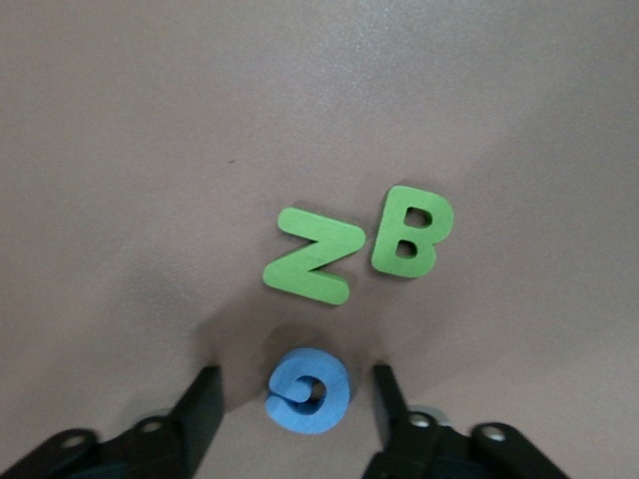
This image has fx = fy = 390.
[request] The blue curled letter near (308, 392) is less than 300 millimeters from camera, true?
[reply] yes
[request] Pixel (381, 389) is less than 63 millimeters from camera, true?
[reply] no
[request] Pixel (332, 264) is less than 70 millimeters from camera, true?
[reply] no
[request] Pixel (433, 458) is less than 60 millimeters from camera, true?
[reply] no
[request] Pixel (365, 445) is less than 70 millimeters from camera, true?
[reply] no
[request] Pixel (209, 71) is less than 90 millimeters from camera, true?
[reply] no
